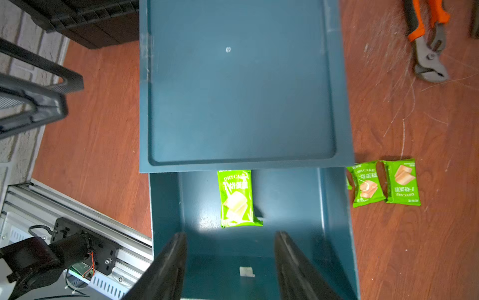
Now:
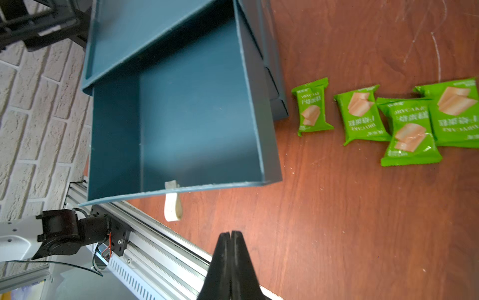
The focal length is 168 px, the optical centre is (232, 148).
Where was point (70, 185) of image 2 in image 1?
[9, 189]
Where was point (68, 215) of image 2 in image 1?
[37, 243]
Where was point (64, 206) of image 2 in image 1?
[4, 215]
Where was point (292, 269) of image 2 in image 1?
hidden
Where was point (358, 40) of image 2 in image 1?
[356, 107]
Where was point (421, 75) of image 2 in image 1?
[392, 149]
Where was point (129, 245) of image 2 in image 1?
[117, 263]
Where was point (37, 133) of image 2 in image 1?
out of view
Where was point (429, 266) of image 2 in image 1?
[375, 276]
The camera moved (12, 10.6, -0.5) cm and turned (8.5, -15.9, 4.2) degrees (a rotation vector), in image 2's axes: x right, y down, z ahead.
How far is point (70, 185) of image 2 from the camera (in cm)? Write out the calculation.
In image 1: (9, 189)
Lens distortion: small
With the camera's turn undone = (9, 189) rotated by (-8.5, 15.9, -4.2) degrees = (102, 214)
Shift in x = 102 - 70 = 32 px
Pixels from centre = 102 - 232 = -130 px
Depth = (focal length · move right - pixels from centre · move ahead) / shift = (168 · 12 - (-130) · (-0.5)) / 32 = (2016 - 65) / 32 = 1951 / 32 = 61.0 cm
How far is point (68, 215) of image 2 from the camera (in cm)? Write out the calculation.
In image 1: (37, 243)
Lens distortion: small, but non-square pixels can throw off triangulation
Estimated depth ≈ 38.8 cm
